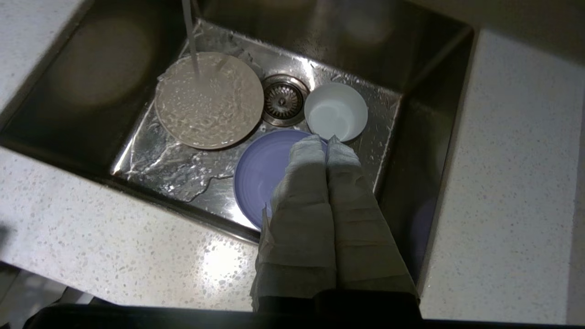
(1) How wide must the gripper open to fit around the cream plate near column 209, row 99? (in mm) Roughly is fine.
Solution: 199 mm
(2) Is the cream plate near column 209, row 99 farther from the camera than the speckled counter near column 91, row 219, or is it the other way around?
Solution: the cream plate
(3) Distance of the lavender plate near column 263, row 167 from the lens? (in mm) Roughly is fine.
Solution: 530 mm
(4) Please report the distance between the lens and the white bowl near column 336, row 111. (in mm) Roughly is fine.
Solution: 592 mm
